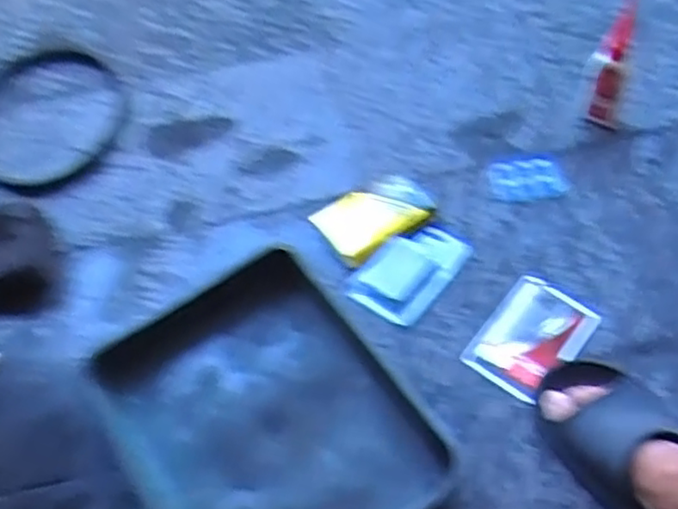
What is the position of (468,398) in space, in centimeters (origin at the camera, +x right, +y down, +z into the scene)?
(13.8, 15.3, 72.1)

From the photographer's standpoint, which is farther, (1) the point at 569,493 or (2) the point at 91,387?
(2) the point at 91,387

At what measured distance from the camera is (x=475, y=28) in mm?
1036

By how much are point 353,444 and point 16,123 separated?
27.47 inches

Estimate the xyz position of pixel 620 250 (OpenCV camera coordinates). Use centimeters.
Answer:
(33.4, -0.5, 78.9)

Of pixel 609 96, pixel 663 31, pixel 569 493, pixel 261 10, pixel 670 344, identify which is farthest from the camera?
pixel 261 10

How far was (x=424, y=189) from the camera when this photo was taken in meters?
0.866

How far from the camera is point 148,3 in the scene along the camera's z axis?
1.191 meters

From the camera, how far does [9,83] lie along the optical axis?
3.598ft

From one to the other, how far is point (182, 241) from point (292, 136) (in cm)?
20.8

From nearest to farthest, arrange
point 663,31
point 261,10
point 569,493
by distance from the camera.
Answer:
1. point 569,493
2. point 663,31
3. point 261,10

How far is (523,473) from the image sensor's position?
0.664 meters

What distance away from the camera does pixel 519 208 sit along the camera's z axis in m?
0.844

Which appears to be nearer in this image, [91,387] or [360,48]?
[91,387]

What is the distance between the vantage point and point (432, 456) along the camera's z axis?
666 mm

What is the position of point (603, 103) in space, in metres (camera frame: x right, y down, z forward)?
(0.342, -0.195, 0.868)

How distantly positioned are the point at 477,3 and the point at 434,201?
1.283 feet

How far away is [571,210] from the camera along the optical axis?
81.6 cm

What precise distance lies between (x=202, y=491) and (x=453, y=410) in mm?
265

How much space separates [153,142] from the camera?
98.8 cm

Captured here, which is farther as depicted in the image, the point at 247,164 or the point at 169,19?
the point at 169,19

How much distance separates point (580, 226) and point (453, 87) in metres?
0.284

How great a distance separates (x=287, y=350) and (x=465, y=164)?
0.335 m
